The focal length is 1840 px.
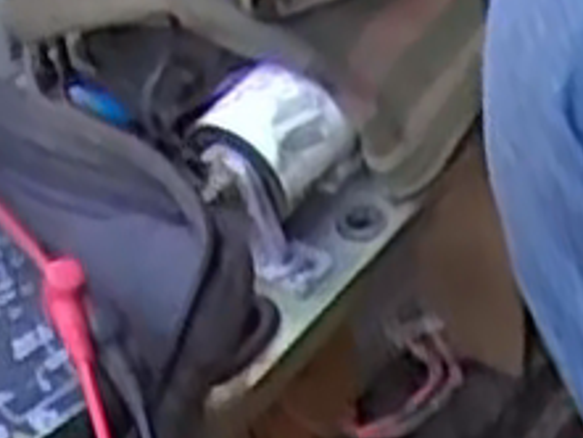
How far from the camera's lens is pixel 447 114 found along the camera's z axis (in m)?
0.655

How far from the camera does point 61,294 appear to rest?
20.59 inches

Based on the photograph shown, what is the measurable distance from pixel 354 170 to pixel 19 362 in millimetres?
172

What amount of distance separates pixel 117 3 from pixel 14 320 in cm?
14.6

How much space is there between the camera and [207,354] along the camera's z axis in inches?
21.76

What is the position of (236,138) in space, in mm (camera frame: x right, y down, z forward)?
(-19, -27, 627)

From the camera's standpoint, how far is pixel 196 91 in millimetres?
685

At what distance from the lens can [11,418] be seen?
522 millimetres

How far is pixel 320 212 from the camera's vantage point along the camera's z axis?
2.151 ft

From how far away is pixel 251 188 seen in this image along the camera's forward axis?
0.624m

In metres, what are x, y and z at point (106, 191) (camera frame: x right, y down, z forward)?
(-0.059, -0.009, 0.590)

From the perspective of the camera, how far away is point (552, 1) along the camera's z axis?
0.372m

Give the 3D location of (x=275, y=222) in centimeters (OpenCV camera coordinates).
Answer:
(-0.5, 0.1, 63.5)

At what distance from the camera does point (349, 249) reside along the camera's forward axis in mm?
647
